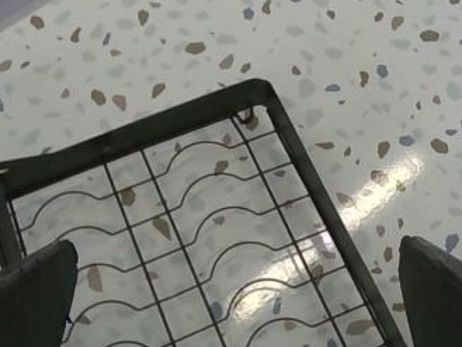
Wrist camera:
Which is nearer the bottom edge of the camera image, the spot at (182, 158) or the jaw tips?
The jaw tips are nearer the bottom of the camera image than the spot at (182, 158).

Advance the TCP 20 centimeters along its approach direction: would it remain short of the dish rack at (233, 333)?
No.

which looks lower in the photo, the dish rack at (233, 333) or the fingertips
In the photo, the dish rack at (233, 333) appears lower than the fingertips.

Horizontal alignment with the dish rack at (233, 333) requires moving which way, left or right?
I'd say left.

